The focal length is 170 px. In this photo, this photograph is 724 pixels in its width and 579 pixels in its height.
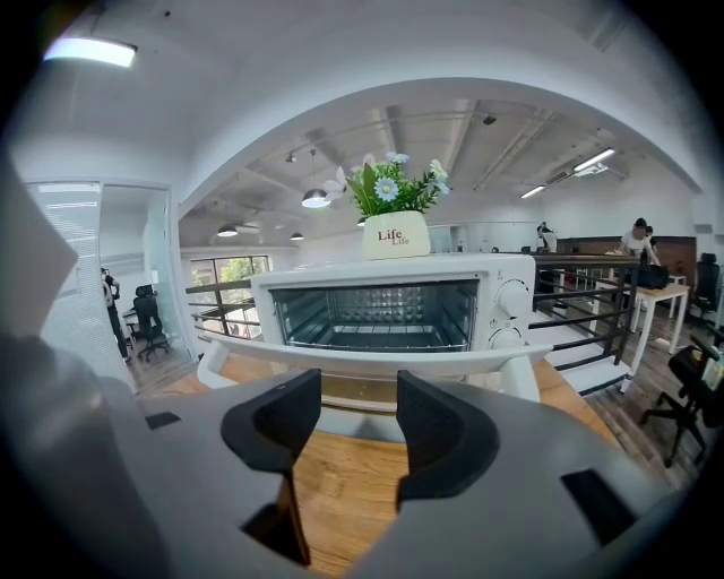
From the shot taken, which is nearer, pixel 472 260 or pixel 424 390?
pixel 424 390

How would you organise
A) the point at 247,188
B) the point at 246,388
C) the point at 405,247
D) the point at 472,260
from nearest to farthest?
the point at 246,388 < the point at 472,260 < the point at 405,247 < the point at 247,188

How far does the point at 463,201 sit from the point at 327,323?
6359mm

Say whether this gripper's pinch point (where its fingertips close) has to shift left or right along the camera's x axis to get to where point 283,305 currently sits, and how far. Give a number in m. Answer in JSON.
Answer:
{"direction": "left", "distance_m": 0.135}

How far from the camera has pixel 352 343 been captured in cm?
40.8

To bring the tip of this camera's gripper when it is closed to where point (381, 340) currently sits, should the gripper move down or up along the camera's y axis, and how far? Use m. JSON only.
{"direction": "down", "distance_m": 0.079}

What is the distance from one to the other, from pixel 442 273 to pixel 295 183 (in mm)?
5369

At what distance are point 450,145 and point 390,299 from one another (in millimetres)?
4753

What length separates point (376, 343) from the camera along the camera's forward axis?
39.8cm

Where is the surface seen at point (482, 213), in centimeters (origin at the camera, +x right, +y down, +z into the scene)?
(404.1, -248.1, 474.8)

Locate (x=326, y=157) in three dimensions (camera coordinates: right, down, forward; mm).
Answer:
(-833, -3051, 3406)

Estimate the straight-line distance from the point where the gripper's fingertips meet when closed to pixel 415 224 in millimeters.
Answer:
241

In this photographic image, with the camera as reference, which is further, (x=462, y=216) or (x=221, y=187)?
(x=462, y=216)

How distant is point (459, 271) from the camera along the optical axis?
0.613 ft

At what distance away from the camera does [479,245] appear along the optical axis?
16.772 feet

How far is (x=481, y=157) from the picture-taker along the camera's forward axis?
3.226m

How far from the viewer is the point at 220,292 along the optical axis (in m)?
1.687

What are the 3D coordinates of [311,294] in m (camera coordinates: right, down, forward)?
(-0.120, 0.018, 0.399)

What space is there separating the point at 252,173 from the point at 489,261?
4.842m

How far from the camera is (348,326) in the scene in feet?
1.594

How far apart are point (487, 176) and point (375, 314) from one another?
237.66 inches

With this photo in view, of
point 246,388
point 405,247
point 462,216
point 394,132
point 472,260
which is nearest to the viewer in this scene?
point 246,388

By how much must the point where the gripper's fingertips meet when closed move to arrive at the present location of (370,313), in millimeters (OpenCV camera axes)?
(32, 23, 374)

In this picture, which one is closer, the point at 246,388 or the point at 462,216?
the point at 246,388

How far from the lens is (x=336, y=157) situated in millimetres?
3532

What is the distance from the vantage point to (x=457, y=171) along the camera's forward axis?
4094 mm

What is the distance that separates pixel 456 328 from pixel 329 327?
0.328 meters
